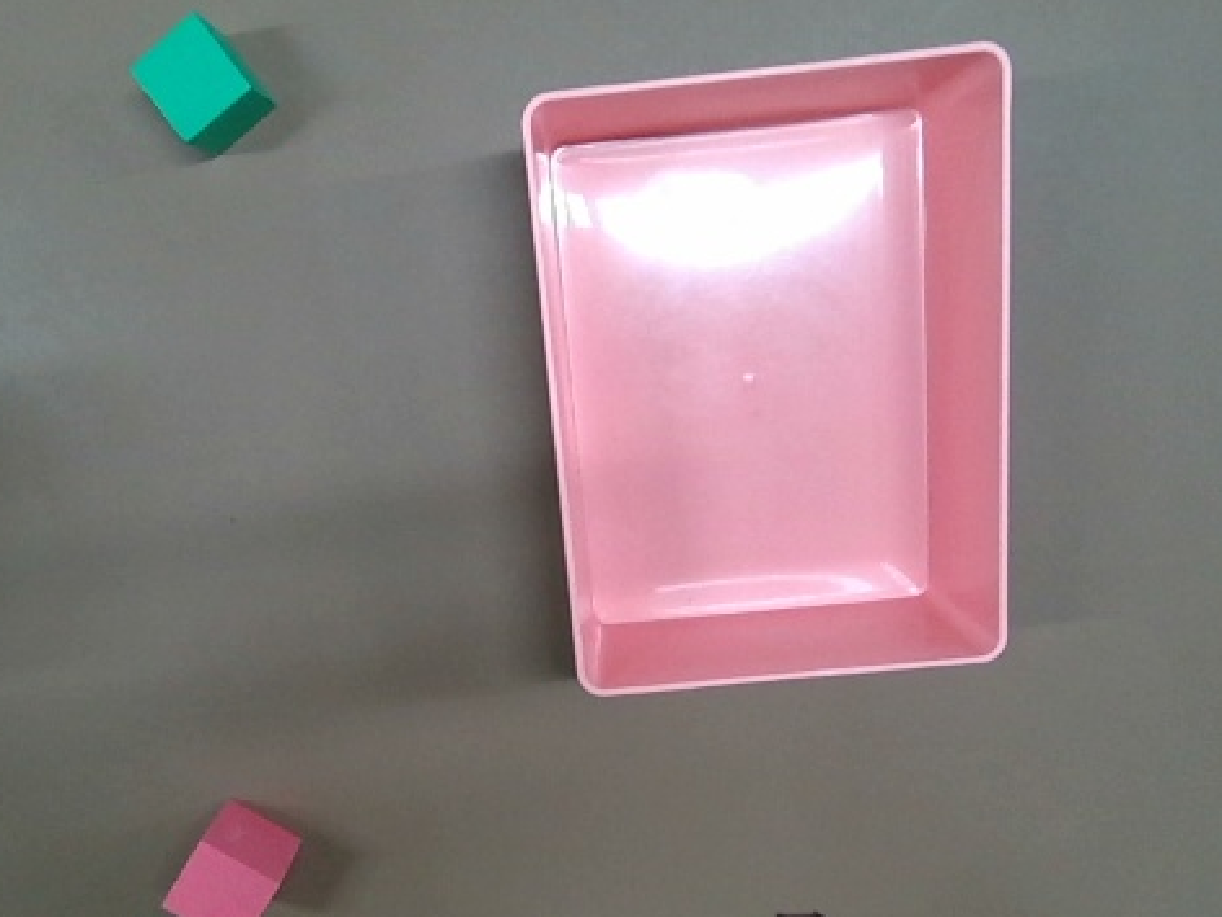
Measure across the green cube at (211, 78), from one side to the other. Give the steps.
Physical size ≈ 5.3 cm
Edge pixels: (166, 117), (239, 55)
Size in pixels = √((239 - 166)² + (117 - 55)²) = 96 px
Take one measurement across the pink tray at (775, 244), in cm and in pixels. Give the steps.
Physical size ≈ 25.6 cm
Edge pixels: (553, 395), (1006, 349)
Size in pixels = √((1006 - 553)² + (395 - 349)²) = 455 px
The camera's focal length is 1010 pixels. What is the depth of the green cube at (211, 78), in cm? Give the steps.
Depth = focal length × physical size / size in pixels = 1010 × 5.3 / 96 = 55.8 cm
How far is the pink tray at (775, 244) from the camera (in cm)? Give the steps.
Depth = focal length × physical size / size in pixels = 1010 × 25.6 / 455 = 56.8 cm
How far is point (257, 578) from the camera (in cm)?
66.8
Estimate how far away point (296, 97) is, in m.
0.591
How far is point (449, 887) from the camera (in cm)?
72.2
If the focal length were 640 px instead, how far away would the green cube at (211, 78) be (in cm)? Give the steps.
Depth = focal length × physical size / size in pixels = 640 × 5.3 / 96 = 35.3 cm
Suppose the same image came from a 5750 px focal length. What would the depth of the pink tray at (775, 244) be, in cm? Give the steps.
Depth = focal length × physical size / size in pixels = 5750 × 25.6 / 455 = 323.5 cm
